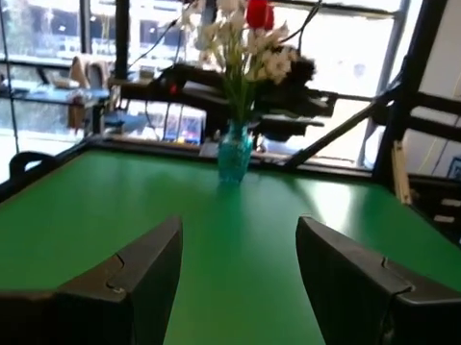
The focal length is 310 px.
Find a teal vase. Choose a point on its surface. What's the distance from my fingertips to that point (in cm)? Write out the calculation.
Where the fingertips would meet: pixel (242, 229), depth ≈ 11.0 cm
Teal vase: pixel (235, 143), depth ≈ 62.4 cm
Forward = object depth - fingertip depth = 62.4 - 11.0 = 51.4 cm
Right of the fingertips ≈ 3.3 cm
Down from the fingertips ≈ -8.2 cm
Total distance = √(forward² + right² + down²) = √(51.4² + 3.3² + (-8.2)²) = 52.2 cm
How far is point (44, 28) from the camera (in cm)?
308.8
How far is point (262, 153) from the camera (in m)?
0.817
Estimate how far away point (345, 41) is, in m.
3.121
